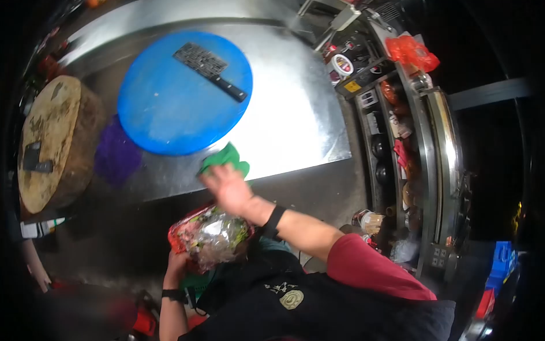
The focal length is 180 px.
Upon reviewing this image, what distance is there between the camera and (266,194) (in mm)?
1386

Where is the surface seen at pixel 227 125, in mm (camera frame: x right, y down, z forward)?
(-119, -118, 449)

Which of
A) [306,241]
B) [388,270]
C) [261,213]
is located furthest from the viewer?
[261,213]

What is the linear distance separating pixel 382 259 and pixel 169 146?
0.518m

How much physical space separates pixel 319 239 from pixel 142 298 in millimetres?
1441

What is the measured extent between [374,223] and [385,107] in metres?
1.099

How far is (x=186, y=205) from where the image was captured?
157.8 cm

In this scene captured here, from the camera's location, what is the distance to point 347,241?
295mm

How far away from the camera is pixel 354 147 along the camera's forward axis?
172.8 cm

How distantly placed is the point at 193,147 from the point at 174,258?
0.332 meters

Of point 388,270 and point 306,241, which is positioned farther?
point 306,241

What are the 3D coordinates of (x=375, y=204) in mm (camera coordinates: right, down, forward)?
(1028, 335, 1544)

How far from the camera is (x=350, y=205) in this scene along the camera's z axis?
163.9 centimetres

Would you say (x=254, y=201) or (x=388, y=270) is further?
(x=254, y=201)

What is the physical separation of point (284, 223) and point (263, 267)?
0.729ft

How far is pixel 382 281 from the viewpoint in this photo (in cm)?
17.1

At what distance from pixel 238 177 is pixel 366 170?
156.7 cm

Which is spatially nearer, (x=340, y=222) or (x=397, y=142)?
(x=397, y=142)

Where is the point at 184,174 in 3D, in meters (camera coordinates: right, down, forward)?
(-0.239, 0.009, 0.437)

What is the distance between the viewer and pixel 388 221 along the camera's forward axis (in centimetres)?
144.1

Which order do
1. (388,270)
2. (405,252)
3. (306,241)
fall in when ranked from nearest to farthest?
(388,270) < (306,241) < (405,252)

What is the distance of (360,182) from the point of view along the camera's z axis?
1710 mm

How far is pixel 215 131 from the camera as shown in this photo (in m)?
0.439
